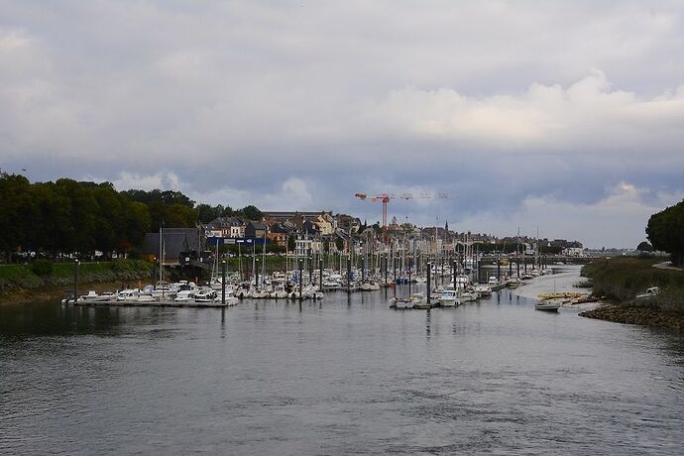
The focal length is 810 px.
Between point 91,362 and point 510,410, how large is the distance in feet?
85.7

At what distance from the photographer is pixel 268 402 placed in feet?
124

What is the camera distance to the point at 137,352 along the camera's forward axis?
53.6 m

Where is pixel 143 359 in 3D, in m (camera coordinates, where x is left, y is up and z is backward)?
(12.44, -8.22, -50.56)

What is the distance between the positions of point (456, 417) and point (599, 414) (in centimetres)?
659

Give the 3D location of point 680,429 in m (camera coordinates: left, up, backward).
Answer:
(-14.00, -8.34, -33.41)

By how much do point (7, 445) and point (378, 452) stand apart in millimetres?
14117

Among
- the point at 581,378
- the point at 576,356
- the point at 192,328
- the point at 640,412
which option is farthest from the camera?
the point at 192,328

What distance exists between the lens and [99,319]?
7475cm

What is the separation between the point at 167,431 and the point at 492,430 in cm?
1322

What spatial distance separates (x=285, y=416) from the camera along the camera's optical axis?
3512cm

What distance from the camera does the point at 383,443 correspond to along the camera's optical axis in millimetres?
31188

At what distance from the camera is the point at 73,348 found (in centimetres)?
5497

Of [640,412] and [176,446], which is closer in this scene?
[176,446]

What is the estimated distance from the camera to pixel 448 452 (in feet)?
98.3

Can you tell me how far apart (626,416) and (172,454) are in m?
19.7

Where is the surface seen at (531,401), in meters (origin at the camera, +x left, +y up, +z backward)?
(-8.98, -8.23, -38.22)

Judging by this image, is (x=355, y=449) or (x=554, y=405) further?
(x=554, y=405)

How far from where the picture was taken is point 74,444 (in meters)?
31.0

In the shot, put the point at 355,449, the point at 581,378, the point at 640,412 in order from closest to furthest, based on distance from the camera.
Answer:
the point at 355,449 < the point at 640,412 < the point at 581,378

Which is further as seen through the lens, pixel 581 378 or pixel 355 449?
pixel 581 378

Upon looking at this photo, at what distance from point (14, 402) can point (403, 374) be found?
800 inches

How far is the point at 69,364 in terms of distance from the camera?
48.2 metres
